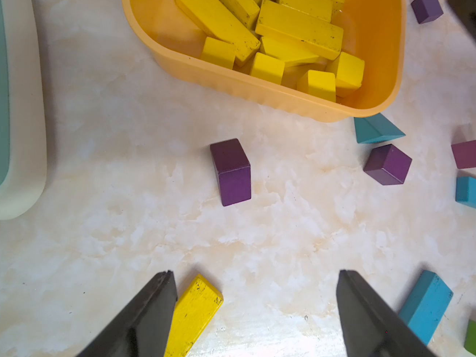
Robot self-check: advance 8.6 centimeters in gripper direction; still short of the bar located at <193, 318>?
nope
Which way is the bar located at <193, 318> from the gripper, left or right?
left
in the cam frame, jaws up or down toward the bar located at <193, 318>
down
